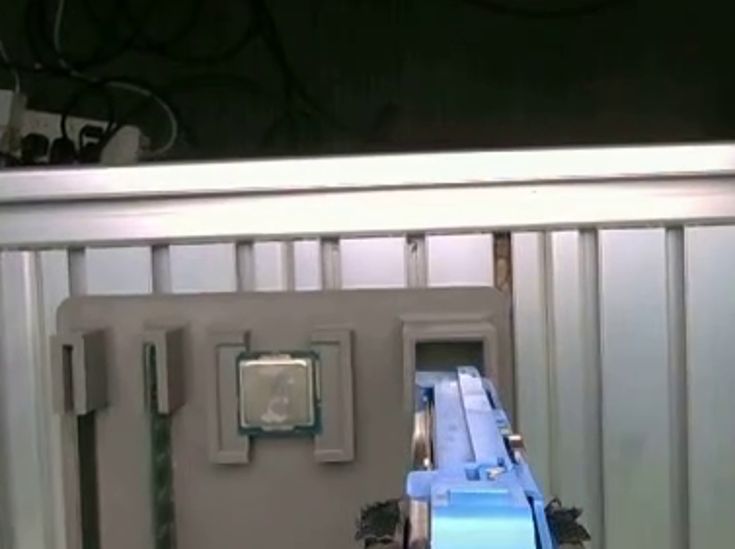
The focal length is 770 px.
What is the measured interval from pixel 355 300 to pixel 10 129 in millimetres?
1017

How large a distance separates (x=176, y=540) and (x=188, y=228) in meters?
0.144

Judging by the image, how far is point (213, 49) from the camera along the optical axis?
46.84 inches

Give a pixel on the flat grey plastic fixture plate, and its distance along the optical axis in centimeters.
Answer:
(285, 326), 35.2 centimeters

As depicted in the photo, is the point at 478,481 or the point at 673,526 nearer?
the point at 478,481

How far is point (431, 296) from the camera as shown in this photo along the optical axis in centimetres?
35.0

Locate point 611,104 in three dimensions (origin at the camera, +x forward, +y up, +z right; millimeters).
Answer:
(1150, 261, 373)

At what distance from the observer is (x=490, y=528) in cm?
12.7

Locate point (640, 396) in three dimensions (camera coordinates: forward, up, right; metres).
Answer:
(0.352, -0.057, 0.127)

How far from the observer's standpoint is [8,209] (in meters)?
0.370

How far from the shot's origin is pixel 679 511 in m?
0.354

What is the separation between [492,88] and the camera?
1.160m

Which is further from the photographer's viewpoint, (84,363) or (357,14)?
(357,14)

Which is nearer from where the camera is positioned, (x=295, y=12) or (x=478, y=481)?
(x=478, y=481)

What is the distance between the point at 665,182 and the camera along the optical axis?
34.6 cm

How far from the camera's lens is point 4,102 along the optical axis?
3.835 feet

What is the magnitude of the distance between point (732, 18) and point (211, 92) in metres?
0.804

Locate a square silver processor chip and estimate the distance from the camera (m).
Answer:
(277, 394), 0.345 m

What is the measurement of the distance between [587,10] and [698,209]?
35.30 inches
